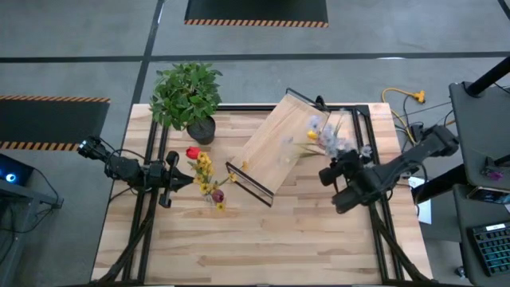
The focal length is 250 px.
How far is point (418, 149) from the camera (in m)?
0.65
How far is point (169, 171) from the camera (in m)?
0.84
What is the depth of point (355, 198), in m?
0.69
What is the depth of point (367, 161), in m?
0.80
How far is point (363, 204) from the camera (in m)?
0.68
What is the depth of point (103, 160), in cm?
87.1
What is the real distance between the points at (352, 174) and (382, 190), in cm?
11.9
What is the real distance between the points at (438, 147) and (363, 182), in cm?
20.4
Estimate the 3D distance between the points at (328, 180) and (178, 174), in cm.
48.4
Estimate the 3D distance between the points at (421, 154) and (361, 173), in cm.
15.6
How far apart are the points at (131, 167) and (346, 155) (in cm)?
63.7
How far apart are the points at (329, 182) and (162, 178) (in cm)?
53.3
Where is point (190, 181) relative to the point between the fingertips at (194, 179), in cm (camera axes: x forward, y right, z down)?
-0.6, -1.2, 0.4
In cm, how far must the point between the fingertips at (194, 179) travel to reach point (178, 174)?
5.4
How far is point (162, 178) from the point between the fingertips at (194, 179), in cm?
9.8
